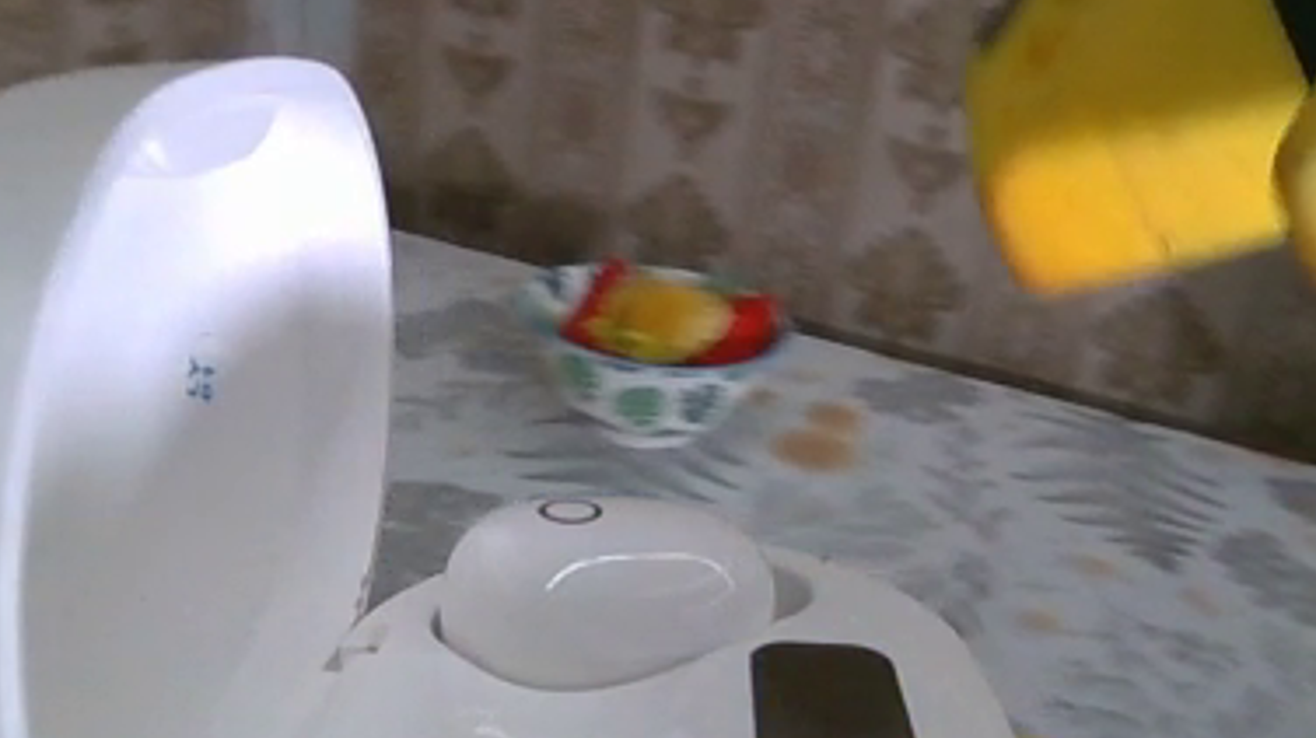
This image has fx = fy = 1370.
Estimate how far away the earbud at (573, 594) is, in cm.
8.4
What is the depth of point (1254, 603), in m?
0.55
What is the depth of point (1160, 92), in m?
0.17
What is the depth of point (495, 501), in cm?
54.9
